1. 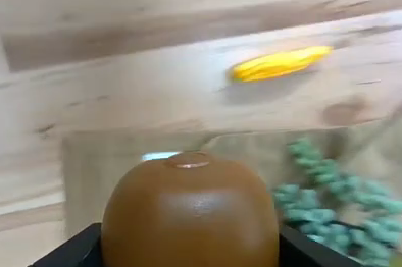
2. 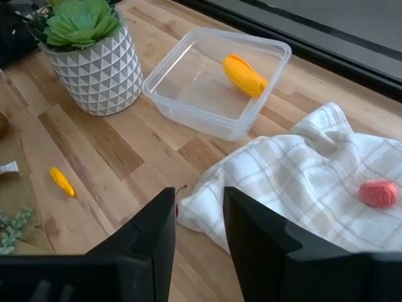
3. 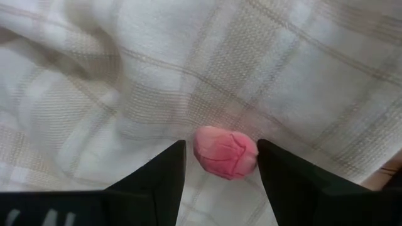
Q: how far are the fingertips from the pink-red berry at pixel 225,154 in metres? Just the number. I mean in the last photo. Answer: 0.016
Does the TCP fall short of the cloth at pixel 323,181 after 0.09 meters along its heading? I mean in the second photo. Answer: yes
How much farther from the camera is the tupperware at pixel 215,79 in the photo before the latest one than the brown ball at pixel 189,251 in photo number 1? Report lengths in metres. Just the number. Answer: 0.383
